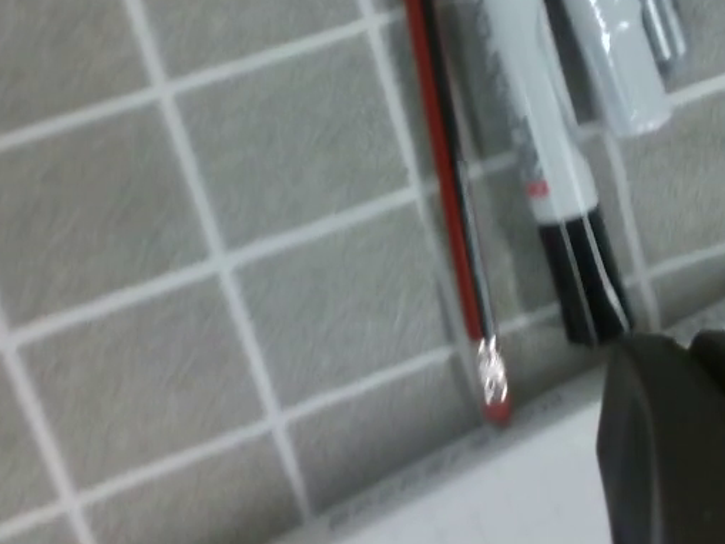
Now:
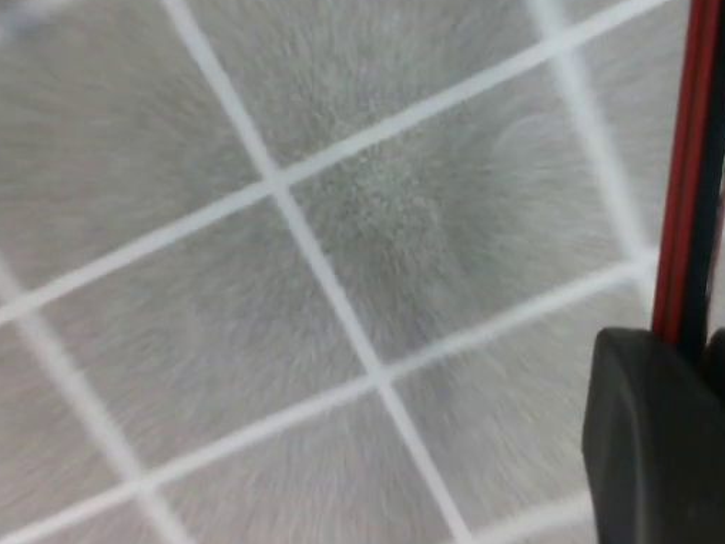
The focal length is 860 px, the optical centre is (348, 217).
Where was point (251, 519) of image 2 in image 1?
[35, 217]
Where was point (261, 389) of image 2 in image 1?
[60, 95]
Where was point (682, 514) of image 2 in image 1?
on the gripper
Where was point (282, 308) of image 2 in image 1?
[87, 23]
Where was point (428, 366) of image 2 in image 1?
[202, 94]
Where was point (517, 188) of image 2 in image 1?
out of view
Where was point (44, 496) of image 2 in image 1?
out of view
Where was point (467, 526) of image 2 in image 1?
[221, 244]
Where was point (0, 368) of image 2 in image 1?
out of view
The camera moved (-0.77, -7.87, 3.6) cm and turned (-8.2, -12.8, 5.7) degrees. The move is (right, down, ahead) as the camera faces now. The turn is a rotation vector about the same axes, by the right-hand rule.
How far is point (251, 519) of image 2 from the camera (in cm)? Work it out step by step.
Match in image 1: (35, 217)
Lens distortion: small
Corrected for the turn = (35, 217) rotated by (8.2, 12.8, -5.7) degrees = (233, 117)
Parallax in y = 117 − 519 = -402 px
Pixels from centre = 117 − 217 = -100 px
Depth = (focal length × move down − pixels from centre × move ahead) ÷ parallax = (860 × (-7.87) − (-100) × 3.6) ÷ (-402) = (-6768.2 − (-360)) ÷ (-402) = -6408.2 ÷ (-402) = 15.9 cm
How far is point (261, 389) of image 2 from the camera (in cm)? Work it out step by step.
Match in image 1: (60, 95)
Lens distortion: small
Corrected for the turn = (60, 95) rotated by (8.2, 12.8, -5.7) degrees = (241, -5)
Parallax in y = -5 − 389 = -394 px
Pixels from centre = -5 − 217 = -222 px
Depth = (focal length × move down − pixels from centre × move ahead) ÷ parallax = (860 × (-7.87) − (-222) × 3.6) ÷ (-394) = (-6768.2 − (-799.2)) ÷ (-394) = -5969 ÷ (-394) = 15.1 cm
